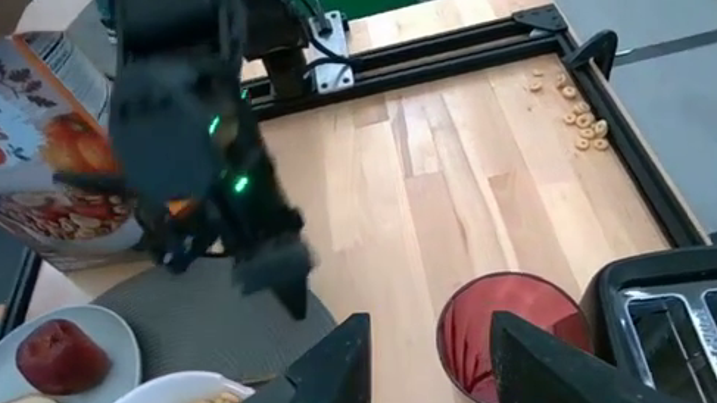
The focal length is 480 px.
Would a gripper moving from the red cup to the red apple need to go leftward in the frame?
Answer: Yes
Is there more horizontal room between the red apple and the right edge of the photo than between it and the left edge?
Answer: Yes
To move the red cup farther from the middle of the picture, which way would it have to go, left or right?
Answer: Right
